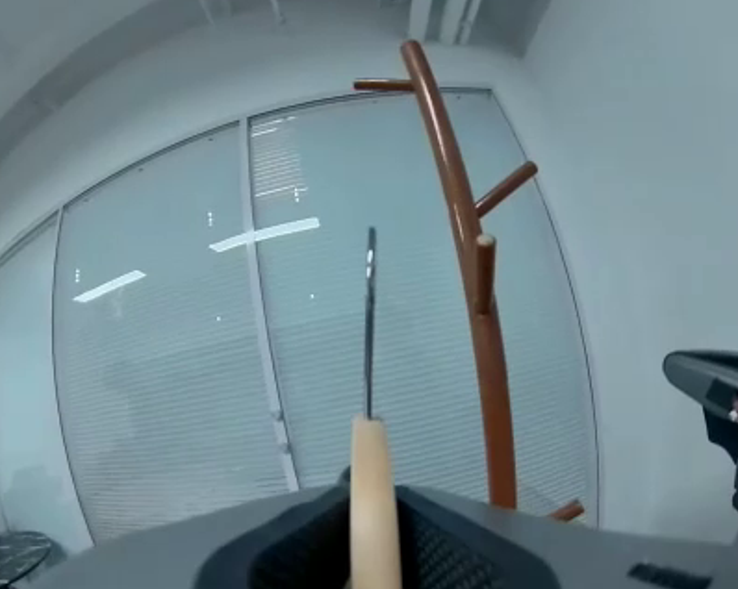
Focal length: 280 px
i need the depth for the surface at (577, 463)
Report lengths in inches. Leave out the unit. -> 29.6
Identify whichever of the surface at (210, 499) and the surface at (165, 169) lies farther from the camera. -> surface at (165, 169)
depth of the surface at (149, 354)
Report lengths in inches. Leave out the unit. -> 32.3
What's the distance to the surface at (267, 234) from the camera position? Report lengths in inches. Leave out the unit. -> 36.6
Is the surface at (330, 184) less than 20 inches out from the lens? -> nope
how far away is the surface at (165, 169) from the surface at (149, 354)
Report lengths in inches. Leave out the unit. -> 29.9
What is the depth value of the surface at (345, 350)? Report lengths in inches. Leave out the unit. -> 32.8
